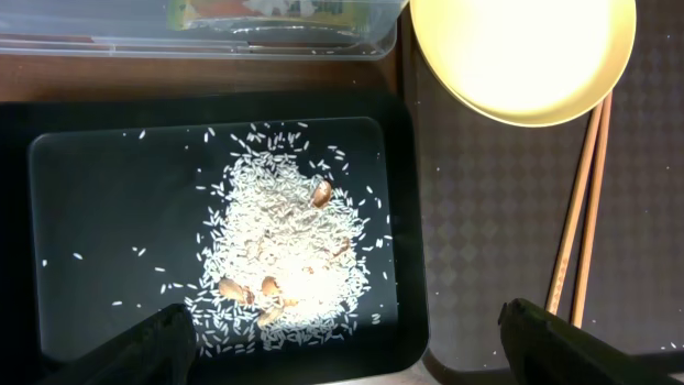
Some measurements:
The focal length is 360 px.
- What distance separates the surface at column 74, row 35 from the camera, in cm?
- 24.1 cm
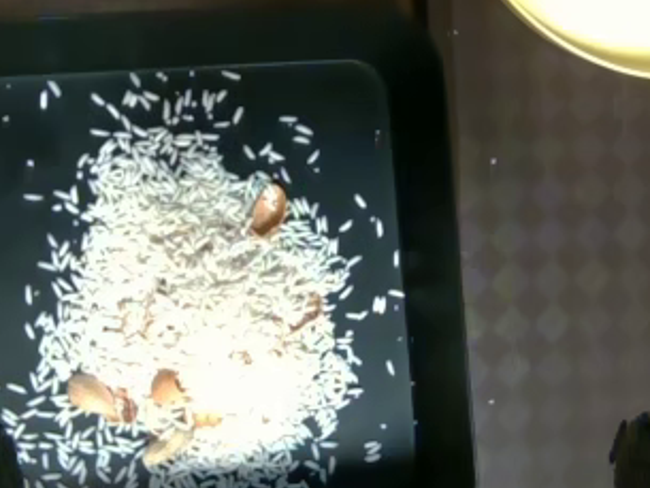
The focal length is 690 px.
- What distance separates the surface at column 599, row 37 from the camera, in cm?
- 27.9 cm
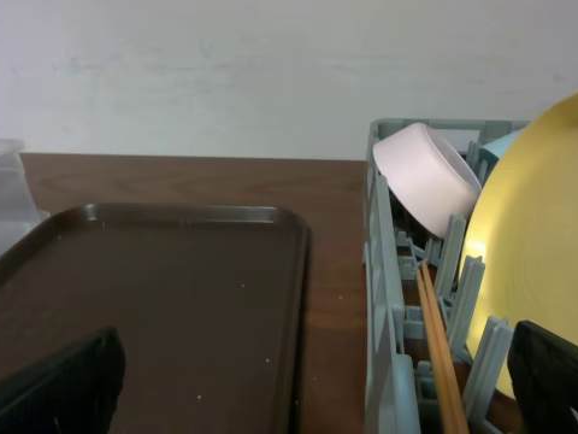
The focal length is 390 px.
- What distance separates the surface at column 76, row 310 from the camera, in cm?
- 34.3 cm
